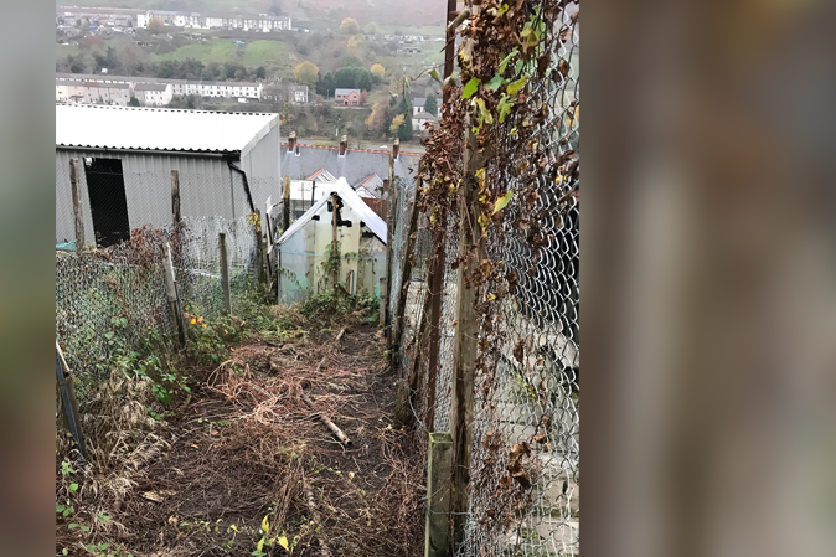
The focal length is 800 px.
Calculate the distance from the wooden stake near (464, 361) to the wooden plank near (438, 519).
[A] 0.27 metres
[B] 0.76 metres
[C] 0.45 metres
[D] 1.28 metres
Answer:
[B] 0.76 metres
I'd like the distance from the camera to the wooden plank near (438, 519).
[A] 5.76 metres
[B] 3.73 metres
Answer:
[B] 3.73 metres
